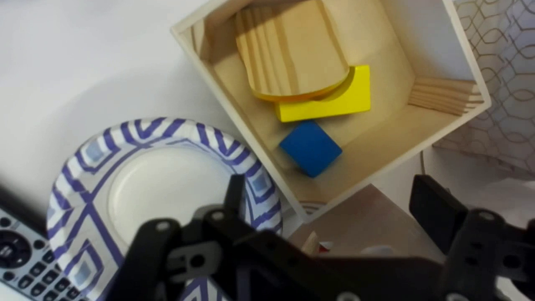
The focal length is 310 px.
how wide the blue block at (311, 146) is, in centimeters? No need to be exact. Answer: 3 centimeters.
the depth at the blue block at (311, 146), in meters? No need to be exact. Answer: 0.21 meters.
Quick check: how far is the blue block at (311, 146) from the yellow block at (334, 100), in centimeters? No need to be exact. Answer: 3 centimeters.
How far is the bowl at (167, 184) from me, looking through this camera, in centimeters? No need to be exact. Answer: 22 centimeters.
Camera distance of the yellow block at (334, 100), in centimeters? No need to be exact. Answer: 20 centimeters.
